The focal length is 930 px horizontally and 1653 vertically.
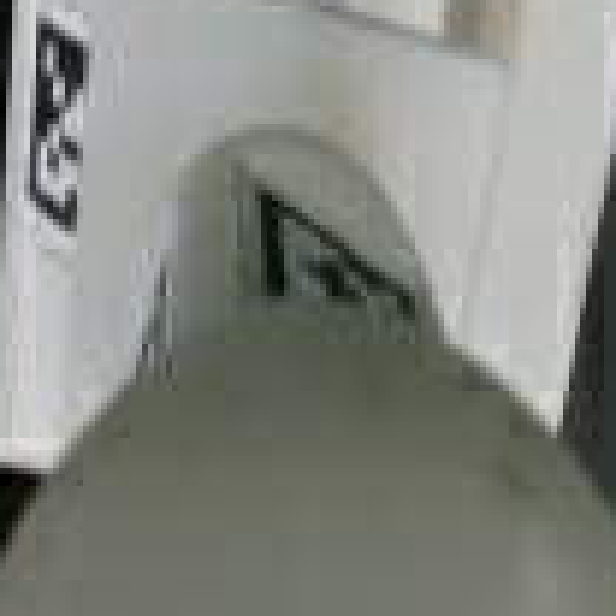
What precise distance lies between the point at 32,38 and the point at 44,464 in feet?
0.160

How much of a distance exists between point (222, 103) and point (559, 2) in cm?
6.6

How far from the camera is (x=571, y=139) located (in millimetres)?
165

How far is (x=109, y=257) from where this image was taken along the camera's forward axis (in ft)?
0.405

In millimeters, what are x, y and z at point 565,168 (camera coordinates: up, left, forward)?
(13, -44, 166)

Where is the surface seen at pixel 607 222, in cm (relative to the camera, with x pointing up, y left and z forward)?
(1.0, -6.3, 20.3)

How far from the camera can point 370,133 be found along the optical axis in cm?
12.5

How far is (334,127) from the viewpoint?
12.4 cm

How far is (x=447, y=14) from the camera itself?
6.82 inches

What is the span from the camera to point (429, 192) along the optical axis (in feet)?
0.421

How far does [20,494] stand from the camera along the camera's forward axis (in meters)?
0.195

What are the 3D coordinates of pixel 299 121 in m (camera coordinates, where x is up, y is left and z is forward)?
(0.014, 0.001, 0.123)

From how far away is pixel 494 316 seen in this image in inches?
6.68

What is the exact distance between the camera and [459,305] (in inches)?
5.21

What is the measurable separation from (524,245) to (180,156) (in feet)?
0.234
